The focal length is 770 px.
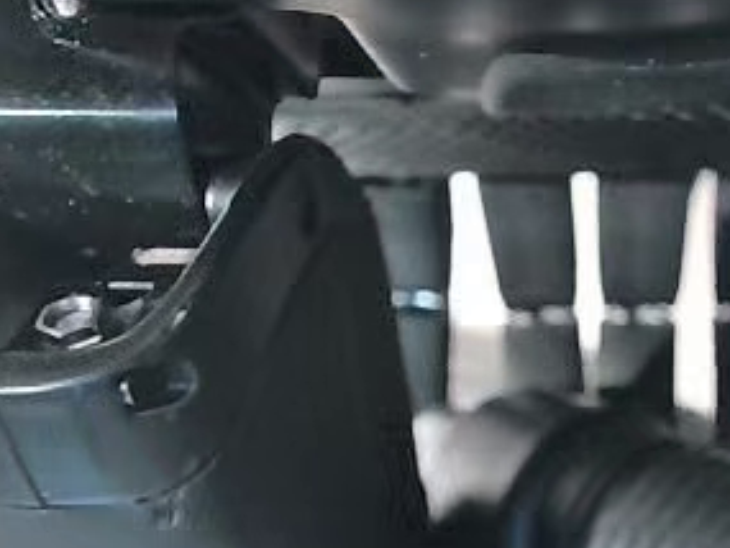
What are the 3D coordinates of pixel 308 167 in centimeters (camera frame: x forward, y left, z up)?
(6.7, 0.4, 0.8)

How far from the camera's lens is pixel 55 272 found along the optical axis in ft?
0.224

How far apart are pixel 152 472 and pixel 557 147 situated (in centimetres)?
6.2

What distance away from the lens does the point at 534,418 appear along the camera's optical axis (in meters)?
0.093

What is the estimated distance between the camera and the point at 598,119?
76mm

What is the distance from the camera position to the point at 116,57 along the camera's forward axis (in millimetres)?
62

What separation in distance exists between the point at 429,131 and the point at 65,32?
0.145 ft

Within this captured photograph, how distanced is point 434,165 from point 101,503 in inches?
2.58

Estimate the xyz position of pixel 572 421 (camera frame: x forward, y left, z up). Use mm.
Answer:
(91, -25, -17)

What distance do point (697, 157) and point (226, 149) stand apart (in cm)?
5.8

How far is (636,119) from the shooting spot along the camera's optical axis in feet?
0.247

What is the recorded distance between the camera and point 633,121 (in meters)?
0.083

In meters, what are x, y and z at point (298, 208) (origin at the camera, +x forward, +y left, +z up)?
(0.066, 0.005, 0.005)

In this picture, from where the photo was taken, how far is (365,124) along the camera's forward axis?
0.315 feet

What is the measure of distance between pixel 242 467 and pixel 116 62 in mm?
29

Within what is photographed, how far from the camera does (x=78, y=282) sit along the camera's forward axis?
0.222ft

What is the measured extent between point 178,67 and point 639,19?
32 mm

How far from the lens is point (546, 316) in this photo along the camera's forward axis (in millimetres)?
135
